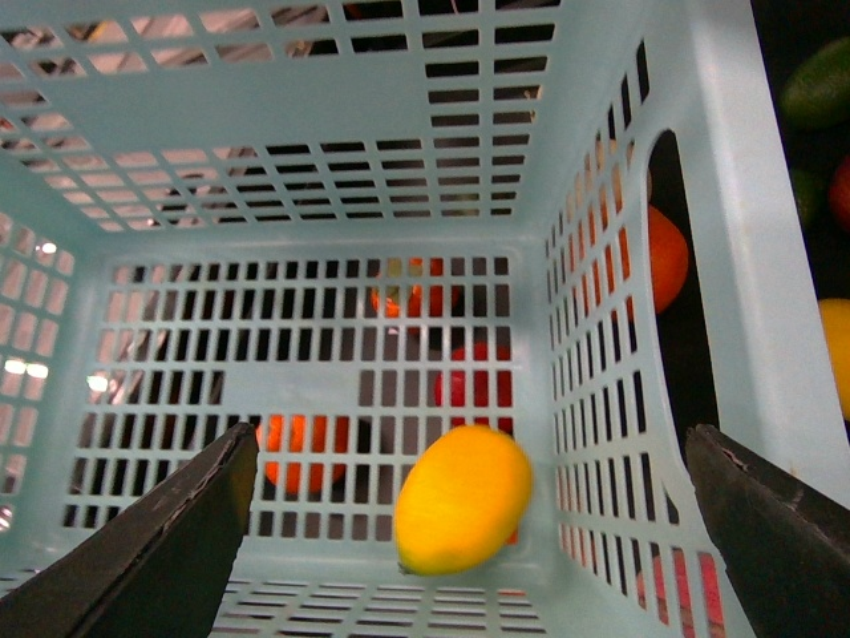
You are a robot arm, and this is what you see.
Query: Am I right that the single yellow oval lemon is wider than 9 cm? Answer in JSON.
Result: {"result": false}
